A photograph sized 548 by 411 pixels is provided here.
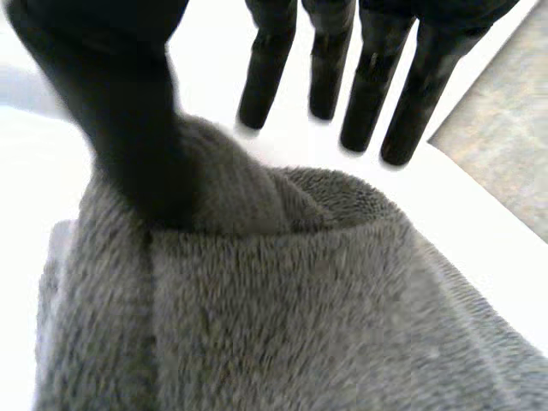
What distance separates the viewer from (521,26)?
656mm

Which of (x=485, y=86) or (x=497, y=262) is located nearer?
(x=497, y=262)

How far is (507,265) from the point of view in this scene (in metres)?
0.402

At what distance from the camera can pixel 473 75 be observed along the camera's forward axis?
0.706 m

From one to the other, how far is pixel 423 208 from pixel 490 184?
342mm

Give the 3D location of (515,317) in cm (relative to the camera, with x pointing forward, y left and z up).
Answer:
(30.9, -22.6, -10.6)

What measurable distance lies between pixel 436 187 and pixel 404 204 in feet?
0.483

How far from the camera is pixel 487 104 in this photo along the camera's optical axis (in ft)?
2.284

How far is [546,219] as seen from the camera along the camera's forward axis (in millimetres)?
570

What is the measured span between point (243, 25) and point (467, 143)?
534 millimetres

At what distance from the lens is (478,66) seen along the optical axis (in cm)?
69.3

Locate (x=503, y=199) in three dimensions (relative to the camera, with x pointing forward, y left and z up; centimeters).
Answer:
(63.7, -44.2, 0.7)

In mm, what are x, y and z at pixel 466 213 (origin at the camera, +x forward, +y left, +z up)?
(488, -285, -16)

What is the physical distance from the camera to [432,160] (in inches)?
25.86

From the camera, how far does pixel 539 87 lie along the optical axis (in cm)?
61.6

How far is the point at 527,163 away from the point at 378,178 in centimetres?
37.4

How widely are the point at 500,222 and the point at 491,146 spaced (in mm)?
214

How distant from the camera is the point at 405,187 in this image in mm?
454

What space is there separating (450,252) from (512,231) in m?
0.250
